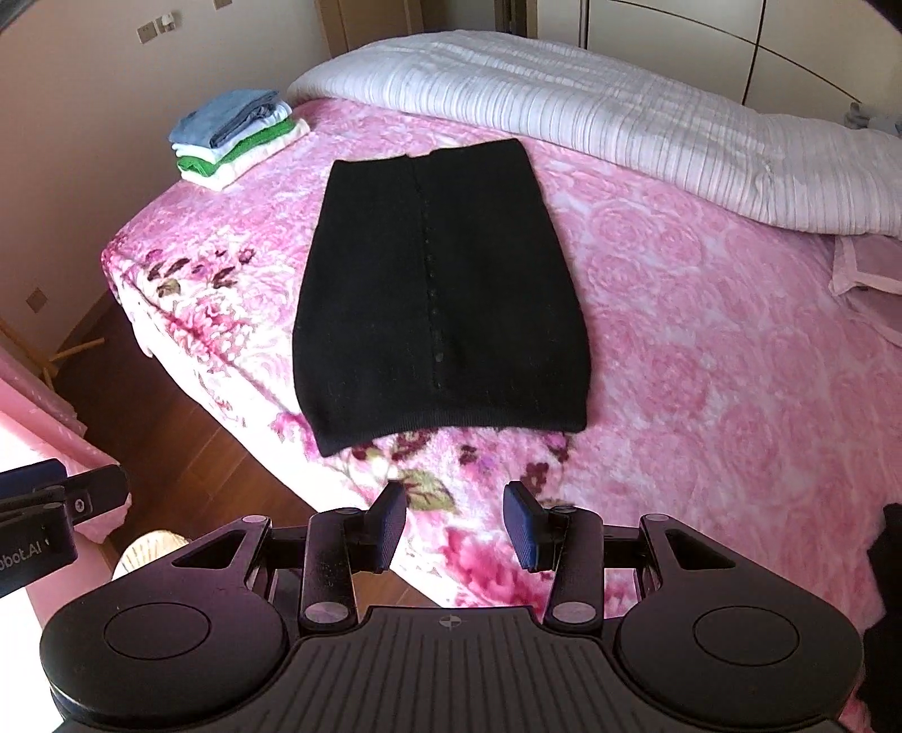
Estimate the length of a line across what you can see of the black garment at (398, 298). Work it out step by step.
Real span ≈ 41.0 cm
Edges: (298, 308), (571, 282)
Apparent span = √((571 − 298)² + (308 − 282)²) = 274 px
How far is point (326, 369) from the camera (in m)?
0.531
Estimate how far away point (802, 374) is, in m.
0.496
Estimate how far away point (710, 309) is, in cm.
57.1
